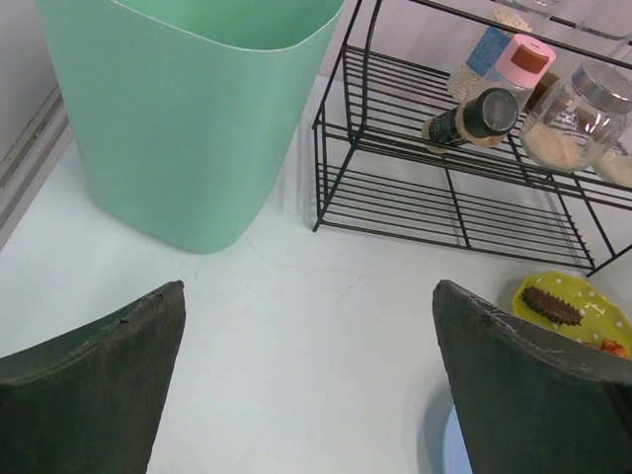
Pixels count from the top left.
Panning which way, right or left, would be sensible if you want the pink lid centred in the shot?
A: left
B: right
B
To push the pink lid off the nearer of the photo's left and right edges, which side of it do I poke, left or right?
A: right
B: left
B
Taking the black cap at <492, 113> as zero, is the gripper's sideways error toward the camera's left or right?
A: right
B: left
B
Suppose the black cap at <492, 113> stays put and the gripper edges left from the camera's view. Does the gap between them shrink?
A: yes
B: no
B
